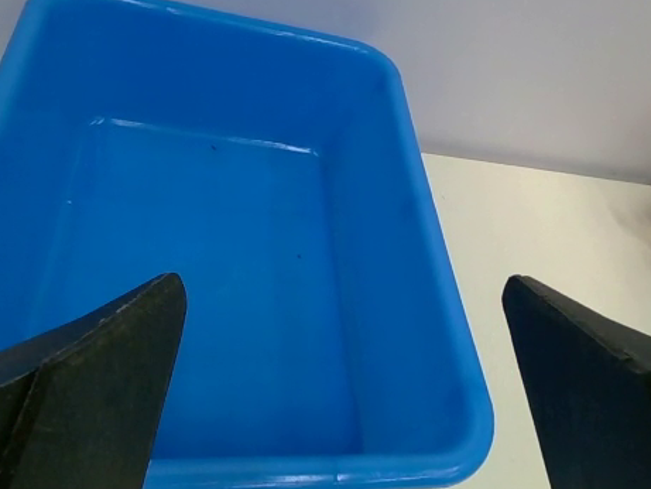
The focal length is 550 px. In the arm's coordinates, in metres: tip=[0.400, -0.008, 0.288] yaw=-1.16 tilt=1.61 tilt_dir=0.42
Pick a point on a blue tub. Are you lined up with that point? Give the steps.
Blue tub: pixel (326, 475)
Spot straight below the gripper: (253, 472)
Offset right in the image: about 0.036 m
Offset up in the image: about 0.003 m
Image right, in the arm's axes = (cos(yaw), sin(yaw)) = (cos(-1.16), sin(-1.16)) = (0.399, -0.917)
Image up, in the arm's axes = (-sin(yaw), cos(yaw)) = (0.917, 0.399)
Move = offset right * image right + offset up * image up = 0.036 * (0.399, -0.917) + 0.003 * (0.917, 0.399) = (0.017, -0.032) m
New position = tip + move = (0.400, -0.008) + (0.017, -0.032) = (0.417, -0.040) m
Distance to move = sqrt(0.017^2 + (-0.032)^2) = 0.036 m
Lined up (within 0.02 m)? 0.036 >= 0.02, so no
